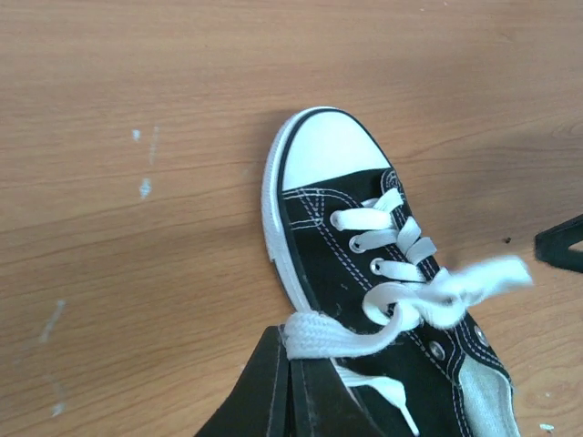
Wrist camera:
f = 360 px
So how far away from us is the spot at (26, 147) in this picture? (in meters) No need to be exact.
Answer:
The depth is 0.21 meters.
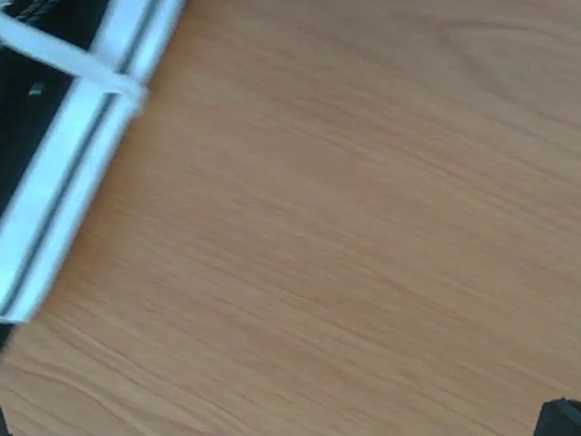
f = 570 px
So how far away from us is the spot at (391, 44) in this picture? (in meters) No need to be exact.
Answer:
The depth is 0.23 meters.
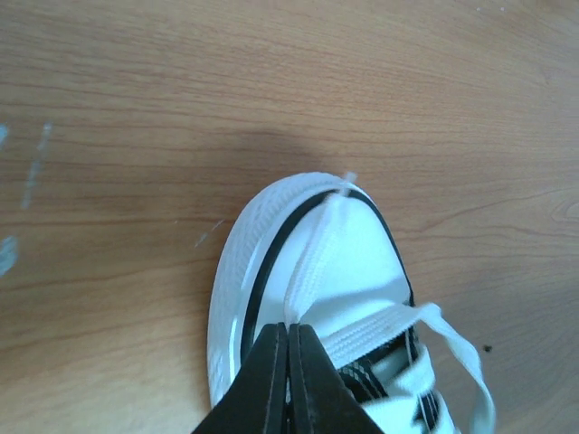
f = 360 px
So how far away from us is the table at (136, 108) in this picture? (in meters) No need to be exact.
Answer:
The depth is 0.13 meters.
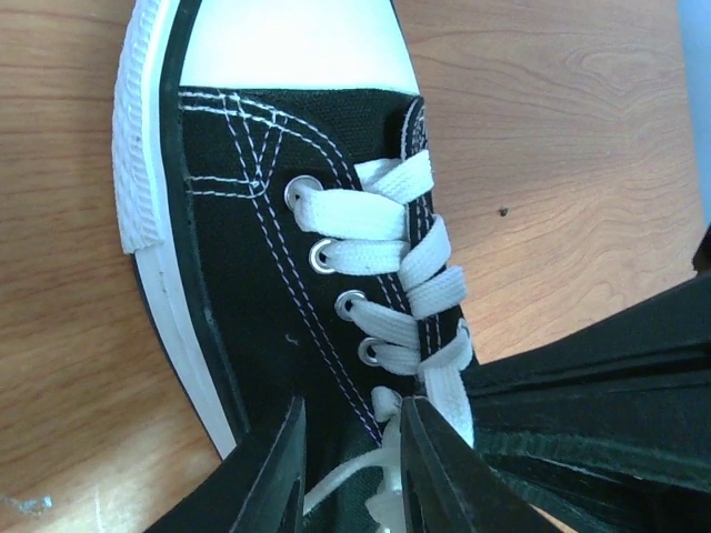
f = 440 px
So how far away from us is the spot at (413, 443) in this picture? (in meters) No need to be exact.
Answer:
The depth is 0.08 meters.
